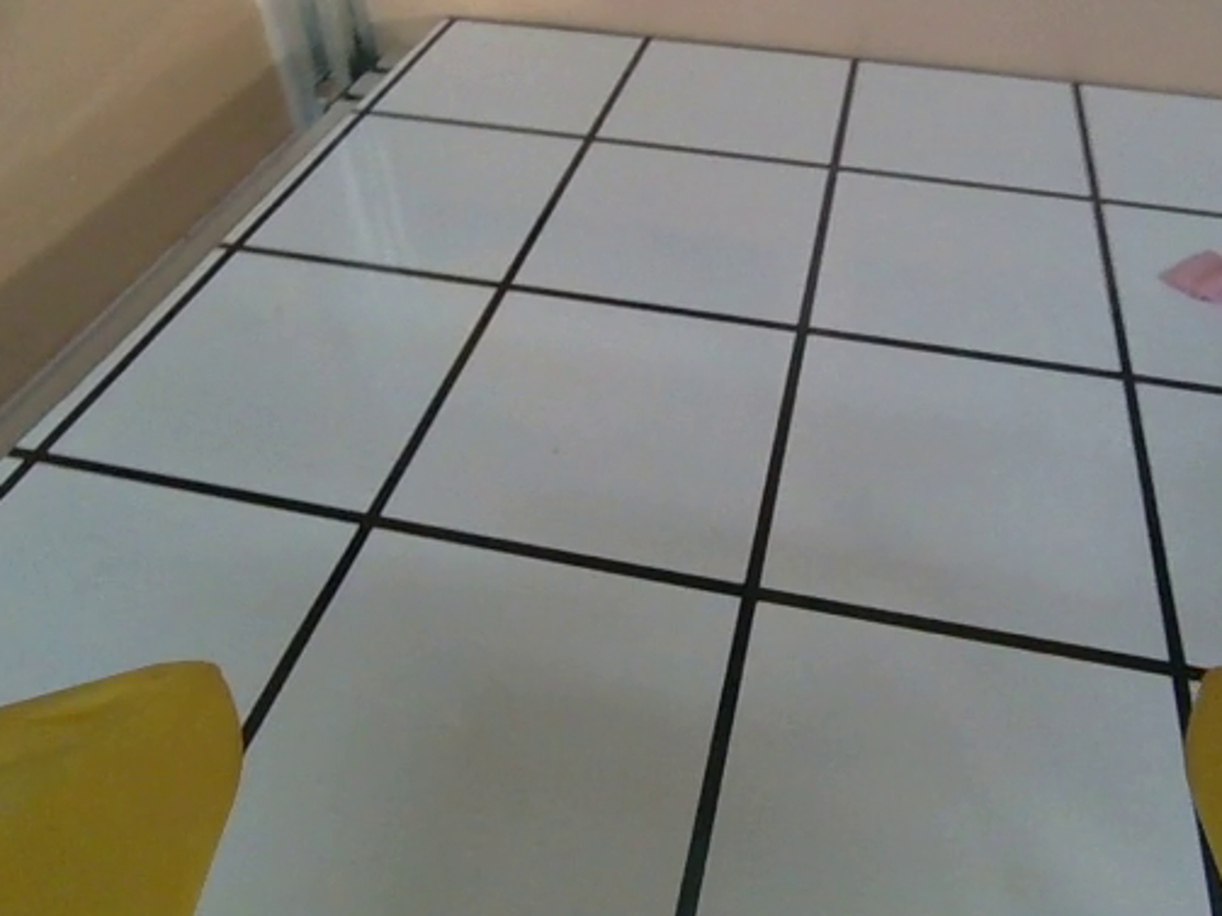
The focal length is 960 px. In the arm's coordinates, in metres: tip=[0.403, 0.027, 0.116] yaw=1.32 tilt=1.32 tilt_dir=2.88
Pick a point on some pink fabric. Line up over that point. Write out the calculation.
Pink fabric: at (1211, 278)
Spot straight below the gripper: below the picture
Error right in the picture ≈ 0.176 m
Error up in the picture ≈ 0.216 m
Picture right, in the arm's axes = (cos(yaw), sin(yaw)) = (cos(1.32), sin(1.32)) = (0.248, 0.969)
Picture up, in the arm's axes = (-sin(yaw), cos(yaw)) = (-0.969, 0.248)
Move = error right × picture right + error up × picture up = 0.176 × (0.248, 0.969) + 0.216 × (-0.969, 0.248) = (-0.166, 0.224) m
Goal = tip + move = (0.403, 0.027) + (-0.166, 0.224) = (0.237, 0.251) m
Length of the move = √((-0.166)² + 0.224²) = 0.279 m
Lined up before the move (within 0.02 m)? 0.279 ≥ 0.02, so no
